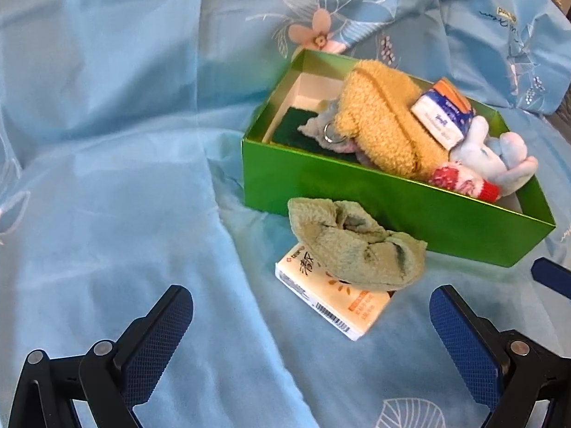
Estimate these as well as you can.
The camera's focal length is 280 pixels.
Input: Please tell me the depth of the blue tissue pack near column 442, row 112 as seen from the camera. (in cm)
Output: 21.8 centimeters.
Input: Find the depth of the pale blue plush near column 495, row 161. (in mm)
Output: 223 millimeters.
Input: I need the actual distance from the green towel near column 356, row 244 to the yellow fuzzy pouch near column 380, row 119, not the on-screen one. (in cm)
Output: 9.7 centimeters.
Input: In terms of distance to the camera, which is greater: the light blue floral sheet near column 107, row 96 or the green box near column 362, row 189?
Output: The light blue floral sheet.
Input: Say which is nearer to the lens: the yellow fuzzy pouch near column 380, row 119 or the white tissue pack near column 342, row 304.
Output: The white tissue pack.
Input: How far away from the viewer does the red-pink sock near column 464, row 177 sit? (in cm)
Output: 19.3 centimeters.
